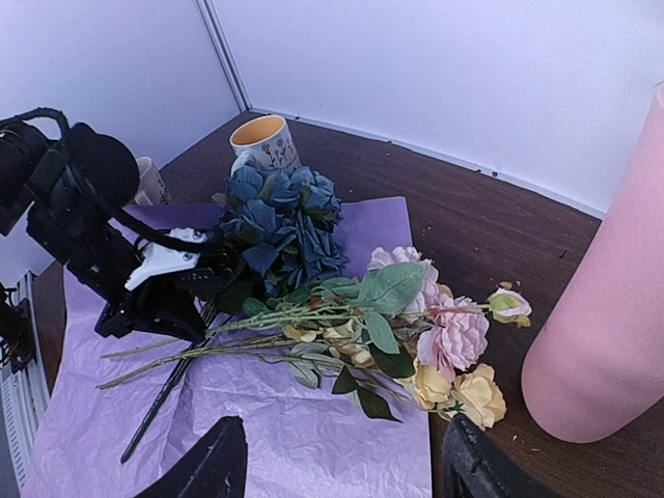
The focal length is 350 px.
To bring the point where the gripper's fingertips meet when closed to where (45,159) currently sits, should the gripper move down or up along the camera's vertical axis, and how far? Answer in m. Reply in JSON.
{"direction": "up", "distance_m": 0.114}

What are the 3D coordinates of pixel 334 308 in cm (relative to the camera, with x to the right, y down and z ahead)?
(-0.2, 5.6, 31.5)

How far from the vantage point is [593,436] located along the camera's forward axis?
0.205m

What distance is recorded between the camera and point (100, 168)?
19.5cm

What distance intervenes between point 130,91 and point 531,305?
2.900 ft

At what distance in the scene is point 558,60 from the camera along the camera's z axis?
0.329 m

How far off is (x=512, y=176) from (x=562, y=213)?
0.112 m

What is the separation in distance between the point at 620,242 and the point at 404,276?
0.562ft

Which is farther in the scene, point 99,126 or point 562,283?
point 99,126

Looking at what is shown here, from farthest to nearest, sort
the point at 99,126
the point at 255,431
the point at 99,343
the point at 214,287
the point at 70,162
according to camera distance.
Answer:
the point at 99,126 → the point at 99,343 → the point at 255,431 → the point at 214,287 → the point at 70,162

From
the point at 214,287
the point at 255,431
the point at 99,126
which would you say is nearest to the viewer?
the point at 214,287

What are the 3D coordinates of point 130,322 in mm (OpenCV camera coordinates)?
(-169, 61, 249)

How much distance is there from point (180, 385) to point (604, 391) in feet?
1.307

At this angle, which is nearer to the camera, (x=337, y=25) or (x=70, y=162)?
(x=70, y=162)

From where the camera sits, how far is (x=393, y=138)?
2.088 ft

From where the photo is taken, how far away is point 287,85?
0.745 meters

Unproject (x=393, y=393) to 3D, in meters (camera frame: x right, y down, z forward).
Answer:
(0.053, 0.137, 0.307)

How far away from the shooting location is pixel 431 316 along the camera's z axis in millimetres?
277

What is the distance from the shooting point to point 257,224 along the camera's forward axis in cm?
38.2

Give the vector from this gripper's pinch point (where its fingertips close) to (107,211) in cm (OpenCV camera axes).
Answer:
(-15.2, -7.8, 10.3)

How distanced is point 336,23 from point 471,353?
0.557 metres

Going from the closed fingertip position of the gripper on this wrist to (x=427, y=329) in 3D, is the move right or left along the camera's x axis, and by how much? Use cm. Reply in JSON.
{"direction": "right", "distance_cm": 7.1}

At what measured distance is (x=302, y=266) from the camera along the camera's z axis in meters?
0.411

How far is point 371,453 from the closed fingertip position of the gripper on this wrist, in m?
0.224

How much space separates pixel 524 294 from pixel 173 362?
416 millimetres

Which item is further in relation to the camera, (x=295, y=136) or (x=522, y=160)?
(x=295, y=136)

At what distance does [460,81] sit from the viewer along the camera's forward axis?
18.01 inches
